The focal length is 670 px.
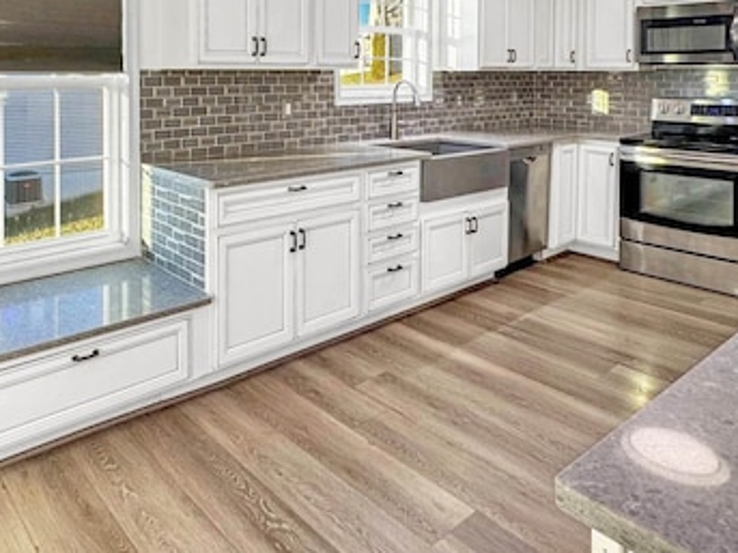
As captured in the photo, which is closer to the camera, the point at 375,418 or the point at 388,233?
the point at 375,418

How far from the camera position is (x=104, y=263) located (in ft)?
10.1

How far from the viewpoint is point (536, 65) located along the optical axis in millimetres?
5266

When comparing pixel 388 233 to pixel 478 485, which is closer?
pixel 478 485

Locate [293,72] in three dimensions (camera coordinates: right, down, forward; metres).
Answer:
(-0.44, -1.19, 3.77)

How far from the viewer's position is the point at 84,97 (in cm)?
290

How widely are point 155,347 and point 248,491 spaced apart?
28.1 inches

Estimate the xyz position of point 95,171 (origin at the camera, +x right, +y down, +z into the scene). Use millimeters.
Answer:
(-1324, -504, 3031)

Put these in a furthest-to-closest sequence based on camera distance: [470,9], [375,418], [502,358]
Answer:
[470,9]
[502,358]
[375,418]

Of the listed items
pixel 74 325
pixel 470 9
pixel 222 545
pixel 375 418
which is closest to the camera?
pixel 222 545

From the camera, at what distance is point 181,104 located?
323cm

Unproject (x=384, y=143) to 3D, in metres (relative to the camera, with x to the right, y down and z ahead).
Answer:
(0.09, -0.90, 4.47)

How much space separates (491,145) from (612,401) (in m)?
1.96

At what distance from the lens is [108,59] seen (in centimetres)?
289

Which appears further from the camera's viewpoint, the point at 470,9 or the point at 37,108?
the point at 470,9

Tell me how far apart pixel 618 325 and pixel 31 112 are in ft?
10.7

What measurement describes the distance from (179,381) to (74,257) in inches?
31.7

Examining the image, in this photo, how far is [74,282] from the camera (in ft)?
9.28

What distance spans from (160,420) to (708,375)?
2134mm

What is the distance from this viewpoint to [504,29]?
193 inches

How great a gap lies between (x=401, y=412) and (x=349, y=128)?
202 centimetres

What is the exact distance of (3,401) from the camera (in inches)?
87.3

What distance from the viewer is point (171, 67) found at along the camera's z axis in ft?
9.89
